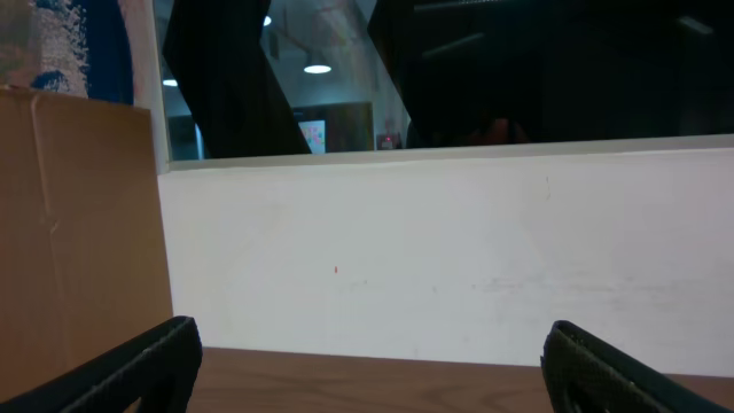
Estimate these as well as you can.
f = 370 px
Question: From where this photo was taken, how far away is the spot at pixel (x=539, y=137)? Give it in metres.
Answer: 0.623

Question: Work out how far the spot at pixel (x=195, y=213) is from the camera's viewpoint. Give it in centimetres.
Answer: 71.7

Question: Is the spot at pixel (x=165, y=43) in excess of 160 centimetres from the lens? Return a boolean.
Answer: false

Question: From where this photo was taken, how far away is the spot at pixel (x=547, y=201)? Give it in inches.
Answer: 23.3

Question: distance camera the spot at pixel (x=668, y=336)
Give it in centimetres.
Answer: 59.1

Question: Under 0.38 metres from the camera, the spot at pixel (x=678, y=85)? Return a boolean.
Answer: false

